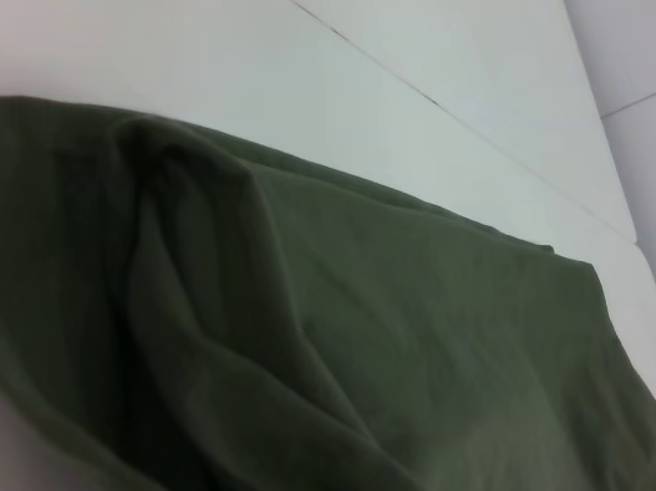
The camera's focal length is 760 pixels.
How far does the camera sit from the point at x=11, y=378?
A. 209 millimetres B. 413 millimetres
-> A
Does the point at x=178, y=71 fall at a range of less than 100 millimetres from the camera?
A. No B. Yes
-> A
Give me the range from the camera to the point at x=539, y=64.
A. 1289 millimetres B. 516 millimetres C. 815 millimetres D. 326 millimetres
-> C
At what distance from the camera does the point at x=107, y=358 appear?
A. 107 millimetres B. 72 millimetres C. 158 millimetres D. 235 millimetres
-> D
